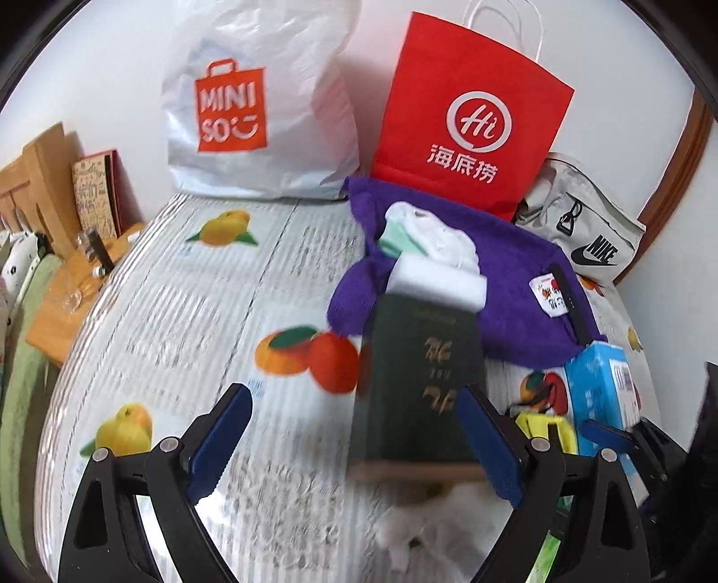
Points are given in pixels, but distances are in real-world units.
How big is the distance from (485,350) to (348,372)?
127mm

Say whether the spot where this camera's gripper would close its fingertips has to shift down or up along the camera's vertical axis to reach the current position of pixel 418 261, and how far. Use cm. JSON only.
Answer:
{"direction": "up", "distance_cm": 7.6}

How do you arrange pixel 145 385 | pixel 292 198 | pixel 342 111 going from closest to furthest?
pixel 145 385, pixel 342 111, pixel 292 198

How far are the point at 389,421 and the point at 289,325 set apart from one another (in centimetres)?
12.4

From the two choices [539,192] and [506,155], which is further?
[539,192]

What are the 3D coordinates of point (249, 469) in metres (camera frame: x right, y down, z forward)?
(-0.071, 0.107, 0.155)

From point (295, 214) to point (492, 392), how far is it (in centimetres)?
28.8

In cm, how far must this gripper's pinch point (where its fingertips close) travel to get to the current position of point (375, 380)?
2.3

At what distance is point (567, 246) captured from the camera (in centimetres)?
35.9

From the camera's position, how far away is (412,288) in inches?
8.42

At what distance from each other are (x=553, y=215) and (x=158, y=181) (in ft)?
2.506

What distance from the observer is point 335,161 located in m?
0.290

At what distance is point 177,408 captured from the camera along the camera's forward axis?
0.164 m

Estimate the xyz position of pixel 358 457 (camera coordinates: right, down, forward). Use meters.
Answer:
(0.002, 0.080, 0.137)

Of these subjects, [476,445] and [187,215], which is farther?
[187,215]

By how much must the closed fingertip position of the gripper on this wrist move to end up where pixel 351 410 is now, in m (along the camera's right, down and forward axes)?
(-0.002, 0.038, 0.065)

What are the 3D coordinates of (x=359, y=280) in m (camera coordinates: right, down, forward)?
(0.003, -0.024, 0.208)

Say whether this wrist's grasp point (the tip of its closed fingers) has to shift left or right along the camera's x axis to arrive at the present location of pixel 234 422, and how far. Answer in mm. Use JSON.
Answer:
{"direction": "left", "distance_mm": 45}

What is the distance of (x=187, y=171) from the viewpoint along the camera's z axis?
27.3 centimetres

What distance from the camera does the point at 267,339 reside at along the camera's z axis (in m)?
0.215

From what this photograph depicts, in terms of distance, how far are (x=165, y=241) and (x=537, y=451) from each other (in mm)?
350

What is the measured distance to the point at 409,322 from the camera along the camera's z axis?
0.569 ft

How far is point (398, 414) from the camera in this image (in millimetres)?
138

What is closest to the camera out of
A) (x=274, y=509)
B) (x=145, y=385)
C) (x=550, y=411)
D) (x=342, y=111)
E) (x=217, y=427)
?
(x=217, y=427)

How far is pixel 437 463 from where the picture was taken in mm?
125

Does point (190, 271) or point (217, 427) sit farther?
point (190, 271)

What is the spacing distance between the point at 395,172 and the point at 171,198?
315 mm
